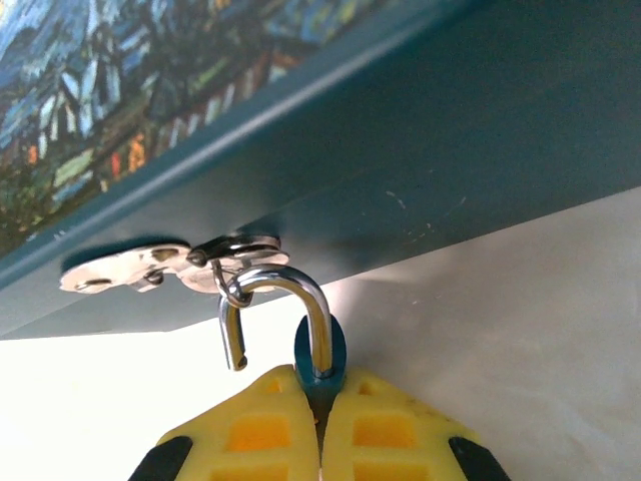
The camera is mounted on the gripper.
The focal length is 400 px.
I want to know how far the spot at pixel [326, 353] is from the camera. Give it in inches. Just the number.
3.2
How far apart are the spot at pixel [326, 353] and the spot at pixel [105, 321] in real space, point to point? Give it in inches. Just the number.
2.6
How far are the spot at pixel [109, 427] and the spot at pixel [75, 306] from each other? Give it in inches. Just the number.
3.9
